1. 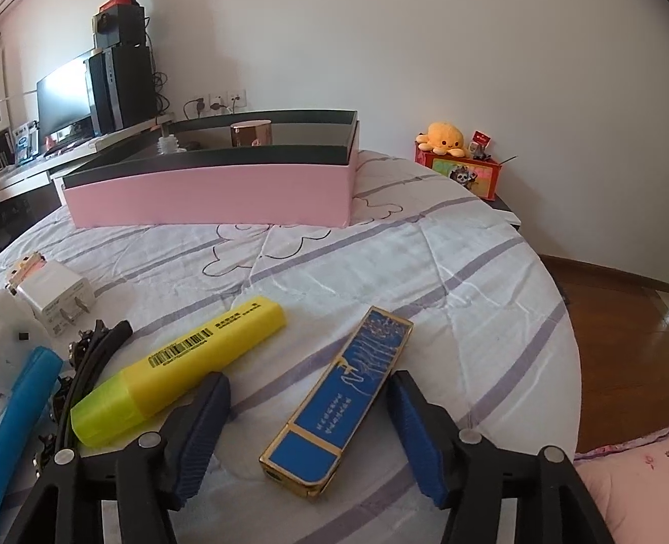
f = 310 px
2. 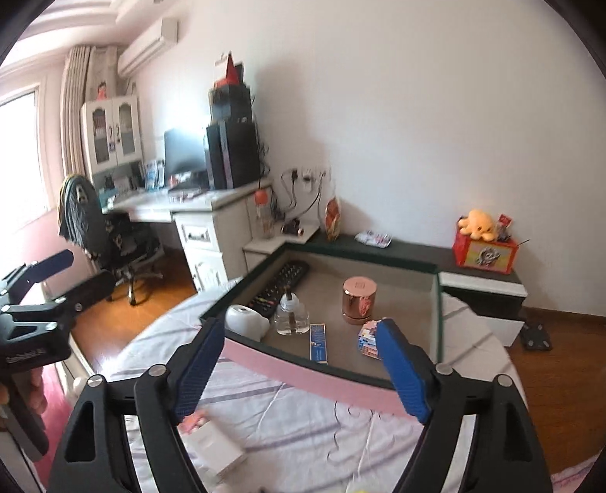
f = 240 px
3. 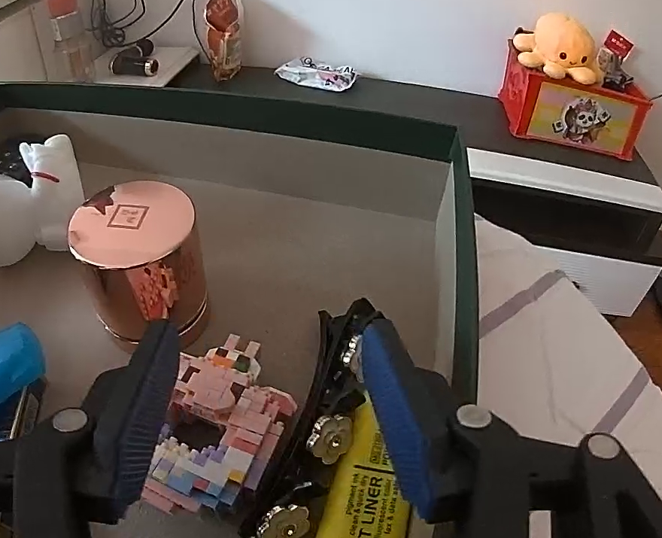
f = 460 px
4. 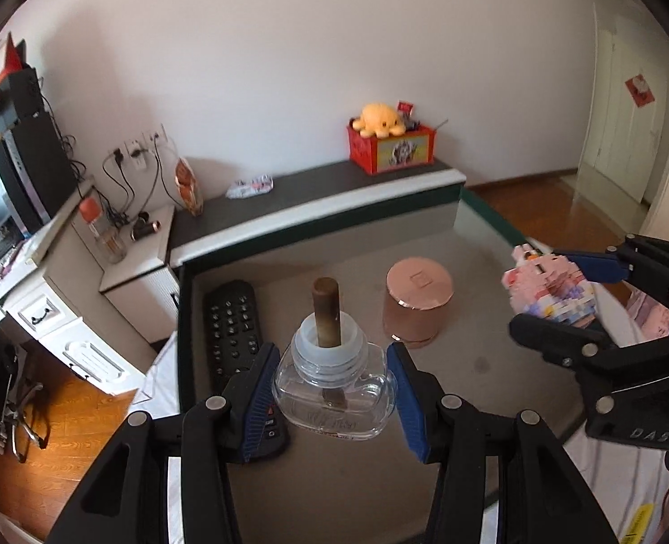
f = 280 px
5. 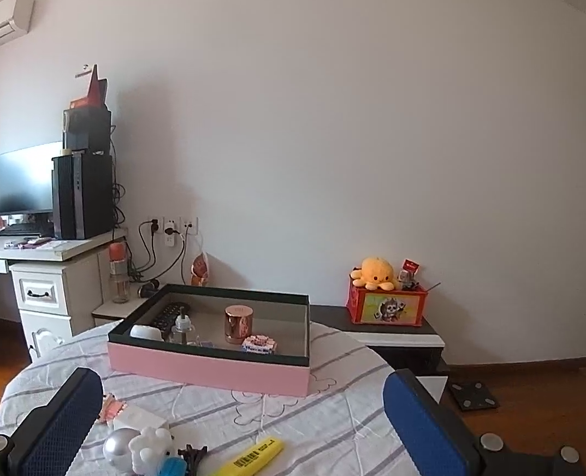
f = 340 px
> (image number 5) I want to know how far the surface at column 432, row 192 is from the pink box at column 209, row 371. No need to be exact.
144 cm
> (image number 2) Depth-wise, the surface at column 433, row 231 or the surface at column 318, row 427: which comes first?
The surface at column 318, row 427
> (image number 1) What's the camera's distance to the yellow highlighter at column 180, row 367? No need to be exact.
10 cm
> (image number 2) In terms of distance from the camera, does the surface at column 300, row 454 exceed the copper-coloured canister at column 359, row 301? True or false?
False
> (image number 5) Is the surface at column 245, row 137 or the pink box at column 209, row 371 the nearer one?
The pink box at column 209, row 371
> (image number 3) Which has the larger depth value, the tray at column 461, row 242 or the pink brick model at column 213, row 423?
The tray
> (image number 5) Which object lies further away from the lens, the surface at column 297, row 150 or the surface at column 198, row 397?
The surface at column 297, row 150
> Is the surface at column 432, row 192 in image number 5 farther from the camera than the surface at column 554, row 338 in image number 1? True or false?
True
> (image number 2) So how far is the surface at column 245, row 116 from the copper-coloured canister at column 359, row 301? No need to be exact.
125 cm
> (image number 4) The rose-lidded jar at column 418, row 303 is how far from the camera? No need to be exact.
16 cm
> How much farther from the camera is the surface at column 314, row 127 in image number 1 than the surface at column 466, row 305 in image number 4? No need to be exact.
18 cm
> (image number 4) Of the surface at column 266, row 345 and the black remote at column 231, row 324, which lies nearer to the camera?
The surface at column 266, row 345
